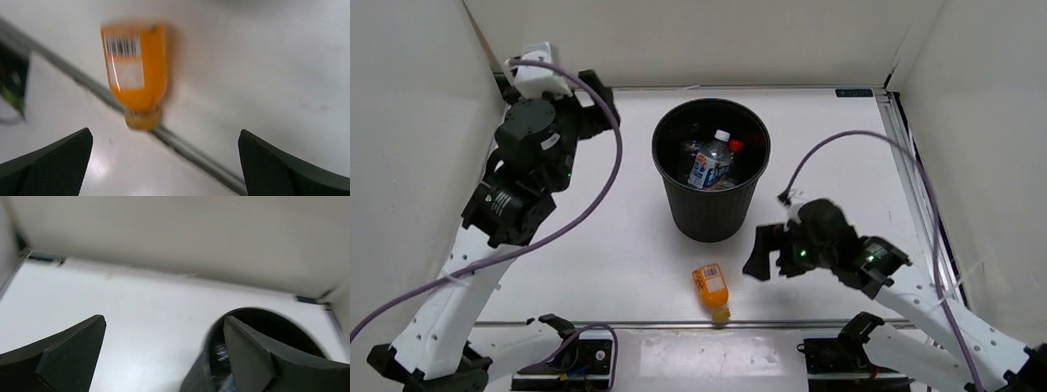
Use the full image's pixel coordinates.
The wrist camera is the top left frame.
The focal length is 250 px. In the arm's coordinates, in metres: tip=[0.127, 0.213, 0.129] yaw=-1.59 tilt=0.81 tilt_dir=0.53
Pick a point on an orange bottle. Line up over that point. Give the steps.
Orange bottle: pixel (134, 66)
Where the gripper would land: (226, 101)
Gap right in the image: about -0.070 m
Gap up in the image: about 0.036 m
Image right, in the arm's axes = (cos(yaw), sin(yaw)) = (cos(-1.59), sin(-1.59)) = (-0.019, -1.000)
Image up, in the arm's axes = (-sin(yaw), cos(yaw)) = (1.000, -0.019)
Move = gap right * image right + gap up * image up = -0.070 * (-0.019, -1.000) + 0.036 * (1.000, -0.019) = (0.037, 0.069) m
Target = tip + move = (0.127, 0.213) + (0.037, 0.069) = (0.164, 0.282) m
Length of the move = sqrt(0.037^2 + 0.069^2) = 0.078 m
Lined up to begin with (within 0.02 m)? 0.078 >= 0.02, so no
